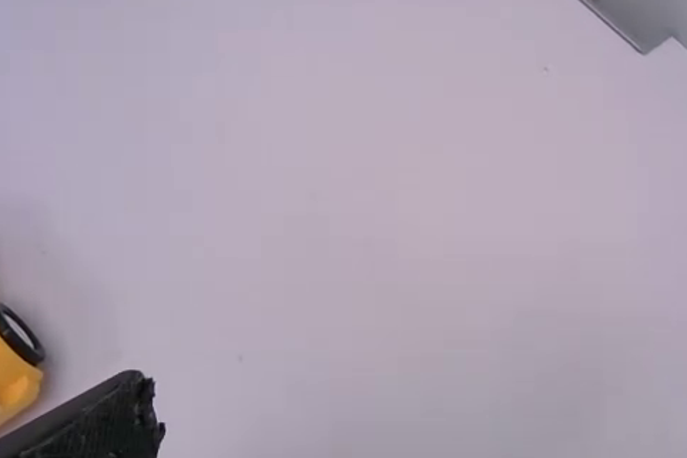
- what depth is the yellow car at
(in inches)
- approximately 7.3 inches
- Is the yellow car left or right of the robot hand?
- left
